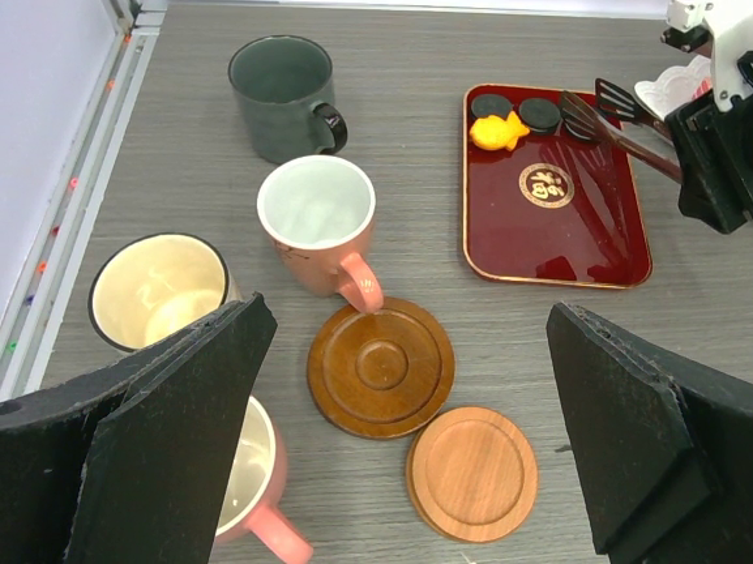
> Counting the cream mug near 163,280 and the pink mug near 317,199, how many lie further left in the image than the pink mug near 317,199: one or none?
one
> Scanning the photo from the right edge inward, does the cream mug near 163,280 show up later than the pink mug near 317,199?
yes
